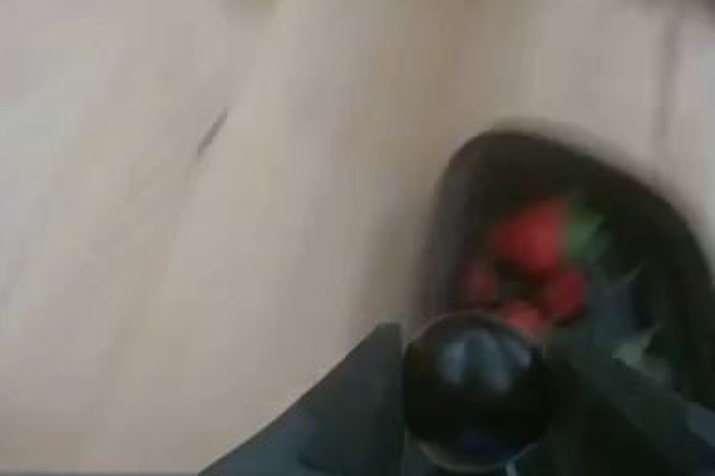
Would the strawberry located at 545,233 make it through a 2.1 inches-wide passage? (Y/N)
Y
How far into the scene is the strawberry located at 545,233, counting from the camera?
roughly 28.5 centimetres
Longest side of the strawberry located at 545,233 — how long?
roughly 4.8 centimetres
